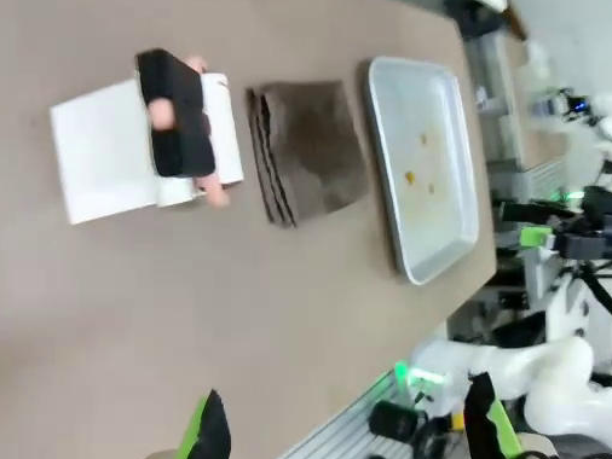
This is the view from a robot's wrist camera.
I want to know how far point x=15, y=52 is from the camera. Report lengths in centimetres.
29.3
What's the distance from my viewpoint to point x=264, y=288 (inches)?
19.1
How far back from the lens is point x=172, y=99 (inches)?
9.9
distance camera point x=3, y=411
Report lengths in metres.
0.276
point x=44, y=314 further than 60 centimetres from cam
Nope
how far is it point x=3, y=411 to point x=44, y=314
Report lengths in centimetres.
9.1
